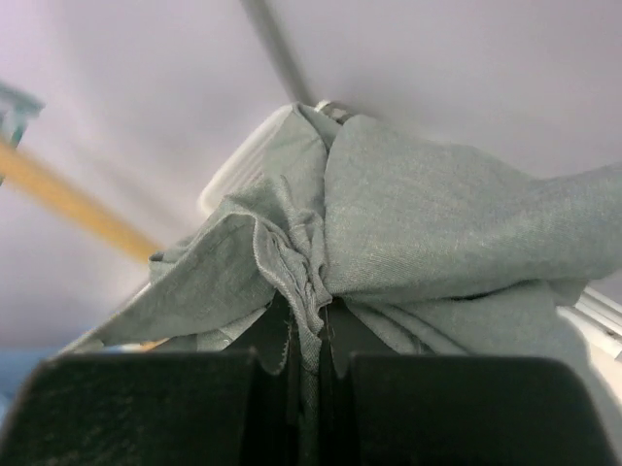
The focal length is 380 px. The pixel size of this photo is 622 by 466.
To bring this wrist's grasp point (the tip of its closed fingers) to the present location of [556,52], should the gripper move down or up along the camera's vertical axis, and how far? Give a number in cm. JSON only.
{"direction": "up", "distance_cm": 17.1}

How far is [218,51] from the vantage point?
616 mm

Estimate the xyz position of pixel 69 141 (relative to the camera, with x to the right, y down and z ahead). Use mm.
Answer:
(-357, -140, 548)

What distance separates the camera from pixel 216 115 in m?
0.671

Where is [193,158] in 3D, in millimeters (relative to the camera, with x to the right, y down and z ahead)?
(-219, -142, 689)

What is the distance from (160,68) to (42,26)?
15.0 centimetres

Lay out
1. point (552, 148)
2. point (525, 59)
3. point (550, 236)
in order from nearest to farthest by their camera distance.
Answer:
point (550, 236) → point (525, 59) → point (552, 148)

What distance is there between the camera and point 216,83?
0.642 meters

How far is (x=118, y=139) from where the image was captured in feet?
1.935

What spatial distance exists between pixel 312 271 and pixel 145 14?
22.39 inches

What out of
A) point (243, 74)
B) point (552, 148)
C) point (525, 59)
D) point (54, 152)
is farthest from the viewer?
point (243, 74)

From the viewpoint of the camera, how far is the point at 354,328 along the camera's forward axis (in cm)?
9.4

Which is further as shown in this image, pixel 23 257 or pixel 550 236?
pixel 23 257

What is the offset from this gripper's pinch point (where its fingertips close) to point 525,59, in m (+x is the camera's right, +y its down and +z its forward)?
(0.189, -0.177, 0.185)

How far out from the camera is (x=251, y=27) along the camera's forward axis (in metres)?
0.629

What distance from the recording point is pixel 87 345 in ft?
0.366

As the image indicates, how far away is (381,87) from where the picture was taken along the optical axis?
0.532 m

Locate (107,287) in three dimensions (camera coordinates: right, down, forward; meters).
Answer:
(-0.392, 0.096, 0.714)

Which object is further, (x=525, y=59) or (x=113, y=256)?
(x=113, y=256)

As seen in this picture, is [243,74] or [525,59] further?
[243,74]

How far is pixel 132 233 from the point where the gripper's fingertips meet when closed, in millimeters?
262

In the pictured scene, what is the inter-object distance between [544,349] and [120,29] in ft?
2.006

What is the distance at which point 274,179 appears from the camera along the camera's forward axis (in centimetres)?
14.1

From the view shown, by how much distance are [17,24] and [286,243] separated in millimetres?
539

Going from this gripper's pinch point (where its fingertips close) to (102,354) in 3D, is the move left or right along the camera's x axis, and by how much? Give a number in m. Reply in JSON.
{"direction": "left", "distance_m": 0.018}

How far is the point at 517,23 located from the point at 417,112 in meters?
0.196
